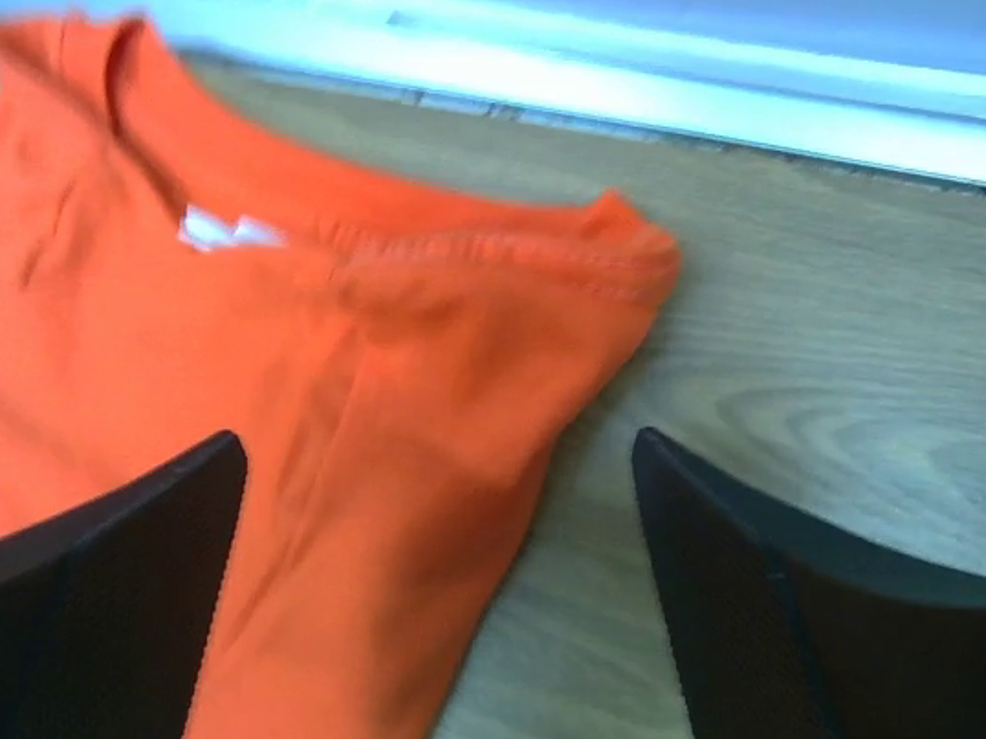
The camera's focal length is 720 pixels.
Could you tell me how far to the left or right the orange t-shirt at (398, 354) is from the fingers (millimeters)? 10 millimeters to the left, roughly.
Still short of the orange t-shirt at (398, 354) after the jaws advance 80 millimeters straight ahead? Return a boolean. false
